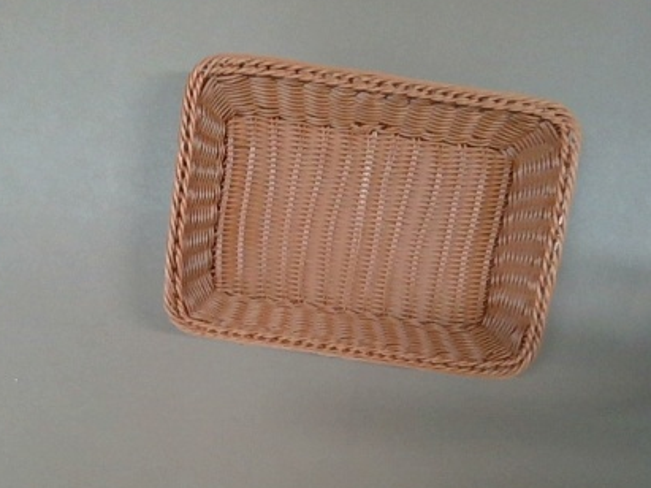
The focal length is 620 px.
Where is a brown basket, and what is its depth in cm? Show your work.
Position in the image: (365, 216)
Opposite edges: (174, 188), (561, 244)
Size in the image = sqrt((561 - 174)^2 + (244 - 188)^2) = 391 px
Actual size ≈ 34.3 cm
Depth = focal length * actual size / size in the image = 620 * 34.3 / 391 = 54.4 cm
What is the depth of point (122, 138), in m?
0.59
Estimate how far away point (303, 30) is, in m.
0.57
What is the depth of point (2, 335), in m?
0.62
